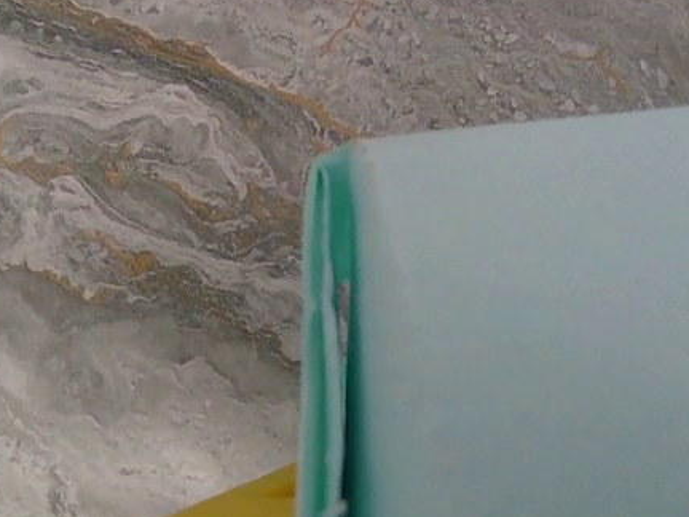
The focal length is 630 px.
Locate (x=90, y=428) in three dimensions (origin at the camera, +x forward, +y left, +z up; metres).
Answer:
(0.135, 0.055, -0.037)

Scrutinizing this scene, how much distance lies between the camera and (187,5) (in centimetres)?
14.1

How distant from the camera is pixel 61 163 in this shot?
134mm

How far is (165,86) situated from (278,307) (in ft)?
0.182

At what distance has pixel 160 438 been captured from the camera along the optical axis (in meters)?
0.138

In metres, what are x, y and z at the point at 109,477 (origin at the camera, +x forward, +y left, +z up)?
(0.135, 0.051, -0.048)

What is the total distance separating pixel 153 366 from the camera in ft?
0.452

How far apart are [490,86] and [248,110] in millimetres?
61

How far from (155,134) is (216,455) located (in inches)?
2.87

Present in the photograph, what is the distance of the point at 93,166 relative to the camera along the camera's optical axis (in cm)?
13.6

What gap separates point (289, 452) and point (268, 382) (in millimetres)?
17

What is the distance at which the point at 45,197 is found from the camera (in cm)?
13.3

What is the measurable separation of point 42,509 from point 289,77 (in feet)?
0.359

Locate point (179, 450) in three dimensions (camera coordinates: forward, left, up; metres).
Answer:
(0.139, 0.037, -0.043)

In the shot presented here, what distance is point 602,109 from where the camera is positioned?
0.164 meters

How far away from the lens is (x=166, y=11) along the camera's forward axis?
0.458ft

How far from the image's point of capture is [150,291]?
138 mm
